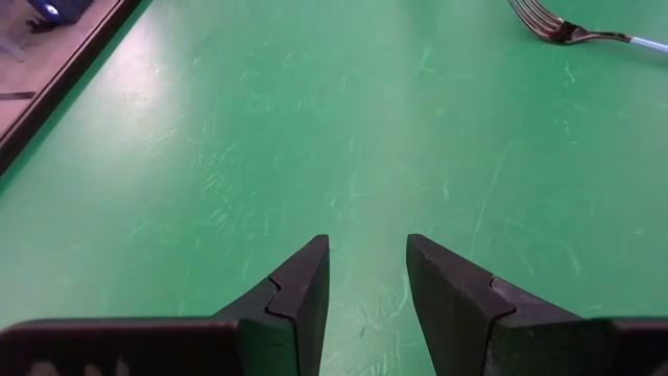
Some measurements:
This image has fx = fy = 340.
(1) If you push the handle at column 637, row 41 sideways from its right side, as seen from the camera, does it move away from the gripper or toward the gripper?
Options: away from the gripper | toward the gripper
Solution: toward the gripper
(2) In the camera's view, which direction should the gripper travel to reach the handle at column 637, row 41, left or right?
Options: left | right
Solution: right
